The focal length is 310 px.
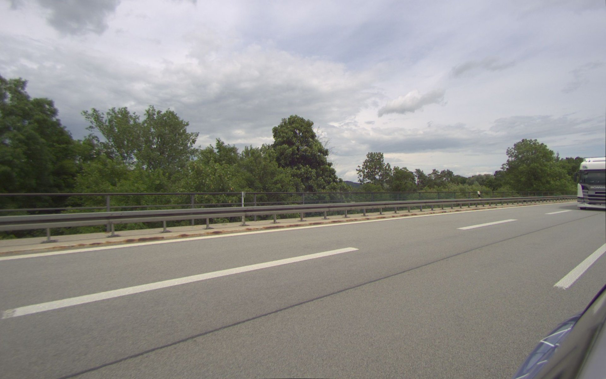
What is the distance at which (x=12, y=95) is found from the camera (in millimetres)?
27411

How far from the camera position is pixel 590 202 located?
23.0 metres

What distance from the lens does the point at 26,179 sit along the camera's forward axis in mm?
26908

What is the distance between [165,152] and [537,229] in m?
48.3

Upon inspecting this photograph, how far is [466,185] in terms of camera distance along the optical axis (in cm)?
7263

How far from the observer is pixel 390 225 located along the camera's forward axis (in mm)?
11442

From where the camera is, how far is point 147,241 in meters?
7.77

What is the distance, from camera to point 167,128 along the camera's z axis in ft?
164

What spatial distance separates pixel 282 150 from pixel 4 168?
2191 centimetres

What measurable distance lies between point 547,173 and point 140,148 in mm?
88412

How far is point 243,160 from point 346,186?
1199 centimetres

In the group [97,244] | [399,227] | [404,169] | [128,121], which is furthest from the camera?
[404,169]

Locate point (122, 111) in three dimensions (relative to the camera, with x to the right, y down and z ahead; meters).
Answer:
(-27.14, -11.12, 48.31)

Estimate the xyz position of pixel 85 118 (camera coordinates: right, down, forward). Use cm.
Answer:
(-3191, -973, 4687)

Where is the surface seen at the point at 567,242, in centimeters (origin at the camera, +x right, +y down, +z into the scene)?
(723, 147, 844)

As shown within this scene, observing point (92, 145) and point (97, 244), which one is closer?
point (97, 244)

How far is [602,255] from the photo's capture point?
22.4 ft

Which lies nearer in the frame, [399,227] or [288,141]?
[399,227]

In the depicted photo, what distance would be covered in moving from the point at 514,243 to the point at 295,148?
881 inches

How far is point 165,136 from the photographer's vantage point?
1892 inches

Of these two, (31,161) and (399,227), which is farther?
(31,161)

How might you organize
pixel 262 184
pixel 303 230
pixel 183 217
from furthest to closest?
pixel 262 184
pixel 303 230
pixel 183 217

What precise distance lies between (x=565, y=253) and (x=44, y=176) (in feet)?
123
